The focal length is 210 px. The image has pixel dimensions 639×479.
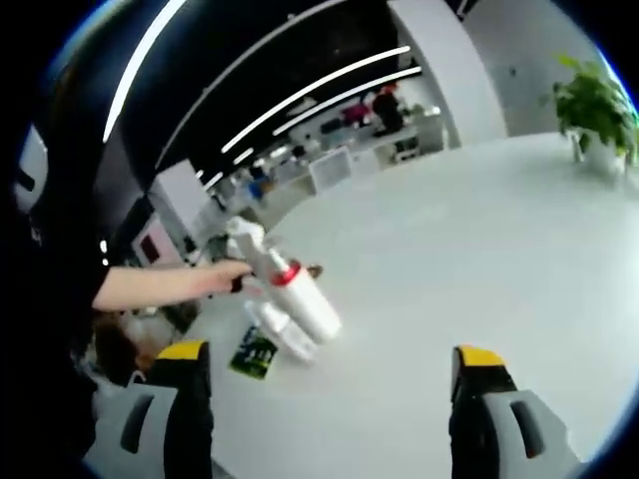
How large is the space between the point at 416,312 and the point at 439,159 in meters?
0.77

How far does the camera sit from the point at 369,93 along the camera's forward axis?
3608 millimetres

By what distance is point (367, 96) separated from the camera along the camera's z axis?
366.1 centimetres

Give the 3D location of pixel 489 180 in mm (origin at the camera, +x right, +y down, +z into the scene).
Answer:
(428, -190, 436)

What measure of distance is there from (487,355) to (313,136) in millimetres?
4951

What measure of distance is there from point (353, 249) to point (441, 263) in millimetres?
210

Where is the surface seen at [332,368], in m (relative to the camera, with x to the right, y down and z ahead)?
(0.001, 0.155, 0.245)

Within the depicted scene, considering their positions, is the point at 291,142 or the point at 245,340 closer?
the point at 245,340

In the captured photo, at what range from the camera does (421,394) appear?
0.17 m

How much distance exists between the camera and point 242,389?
266 millimetres

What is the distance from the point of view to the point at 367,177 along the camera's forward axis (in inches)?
39.23

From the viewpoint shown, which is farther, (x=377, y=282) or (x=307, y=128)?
(x=307, y=128)

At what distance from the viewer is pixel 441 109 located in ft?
6.86

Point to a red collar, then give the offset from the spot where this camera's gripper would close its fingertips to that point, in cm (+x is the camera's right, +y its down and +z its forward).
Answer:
(287, 274), offset (-6.3, -2.6, 11.2)

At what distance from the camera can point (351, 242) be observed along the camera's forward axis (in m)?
0.51

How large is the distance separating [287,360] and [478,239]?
37.3cm

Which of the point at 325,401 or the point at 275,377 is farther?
the point at 275,377

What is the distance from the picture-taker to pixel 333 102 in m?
3.75
